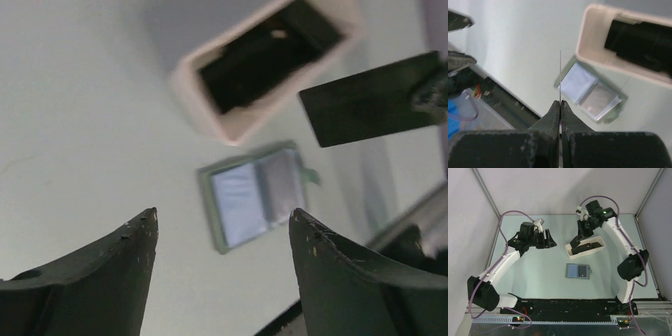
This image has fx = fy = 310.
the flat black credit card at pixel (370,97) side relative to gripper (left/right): right
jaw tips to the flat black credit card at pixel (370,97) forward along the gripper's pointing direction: 0.088 metres
